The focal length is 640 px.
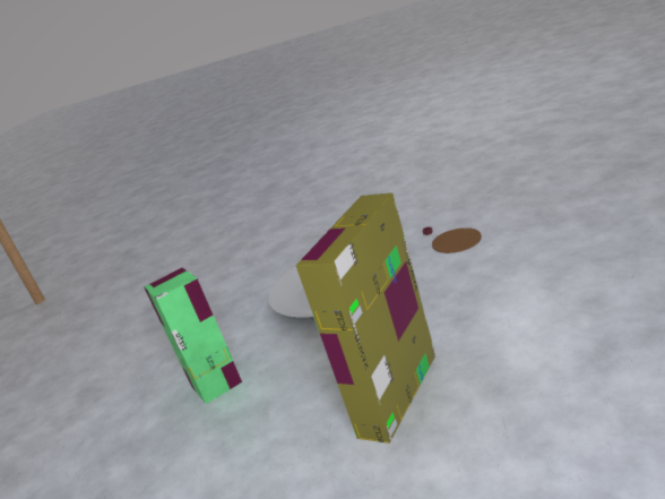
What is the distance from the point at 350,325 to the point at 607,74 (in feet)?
5.336

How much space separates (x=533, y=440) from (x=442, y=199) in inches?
32.34

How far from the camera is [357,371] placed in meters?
0.805

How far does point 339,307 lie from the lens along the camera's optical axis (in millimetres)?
763

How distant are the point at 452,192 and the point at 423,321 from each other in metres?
0.657

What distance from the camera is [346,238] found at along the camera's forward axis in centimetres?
78.7

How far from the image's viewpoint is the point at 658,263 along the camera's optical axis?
1048 millimetres

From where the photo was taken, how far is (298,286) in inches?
52.05

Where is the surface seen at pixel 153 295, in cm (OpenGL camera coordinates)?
(-27.8, -7.2, -98.0)

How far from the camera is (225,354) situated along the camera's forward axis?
41.25 inches

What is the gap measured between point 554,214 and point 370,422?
2.203ft

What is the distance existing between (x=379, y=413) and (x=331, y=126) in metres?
1.777

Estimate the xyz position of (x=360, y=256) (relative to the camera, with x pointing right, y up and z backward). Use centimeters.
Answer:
(3.4, -0.9, -79.4)

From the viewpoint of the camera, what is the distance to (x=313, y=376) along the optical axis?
3.395ft

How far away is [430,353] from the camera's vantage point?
97.4 centimetres

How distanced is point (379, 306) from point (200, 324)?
328mm

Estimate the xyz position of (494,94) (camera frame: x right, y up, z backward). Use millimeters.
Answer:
(543, 518, -2194)

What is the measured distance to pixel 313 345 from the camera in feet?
3.665
